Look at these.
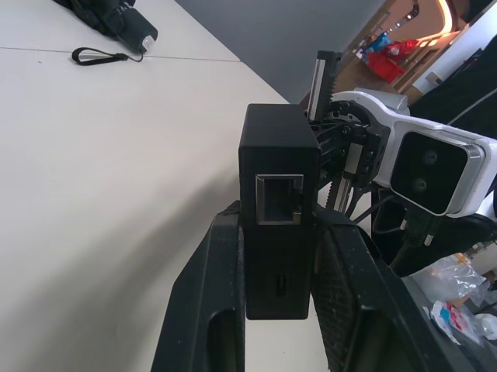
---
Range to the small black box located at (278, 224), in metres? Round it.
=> 0.08
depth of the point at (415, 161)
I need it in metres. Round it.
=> 0.16
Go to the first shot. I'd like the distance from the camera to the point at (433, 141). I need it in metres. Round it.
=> 0.15
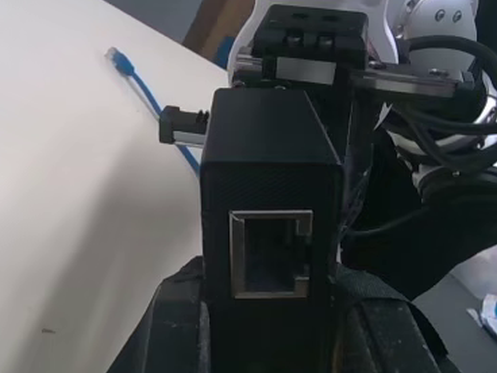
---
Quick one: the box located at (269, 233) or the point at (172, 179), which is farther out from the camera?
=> point at (172, 179)
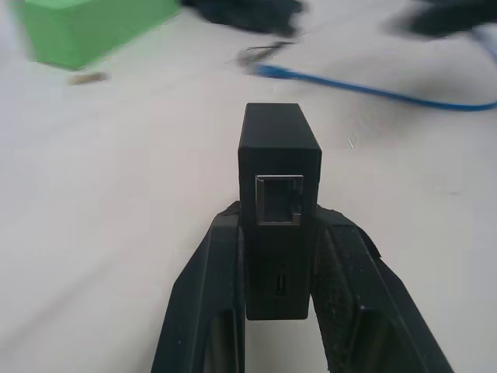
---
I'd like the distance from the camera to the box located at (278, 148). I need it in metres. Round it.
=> 0.07
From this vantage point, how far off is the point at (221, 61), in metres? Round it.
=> 0.31
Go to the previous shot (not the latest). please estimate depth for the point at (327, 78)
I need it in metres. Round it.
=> 0.18
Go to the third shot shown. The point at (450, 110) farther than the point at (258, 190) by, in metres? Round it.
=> 0.19
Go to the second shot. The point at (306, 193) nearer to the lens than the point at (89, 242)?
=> Yes.
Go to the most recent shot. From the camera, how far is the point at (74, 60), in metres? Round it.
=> 0.28
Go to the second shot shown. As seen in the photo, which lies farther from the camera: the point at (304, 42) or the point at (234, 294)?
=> point at (304, 42)
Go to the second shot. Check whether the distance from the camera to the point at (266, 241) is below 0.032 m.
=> No.
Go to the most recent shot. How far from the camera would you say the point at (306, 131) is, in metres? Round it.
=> 0.08
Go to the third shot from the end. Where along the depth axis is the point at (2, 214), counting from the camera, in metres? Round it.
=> 0.15
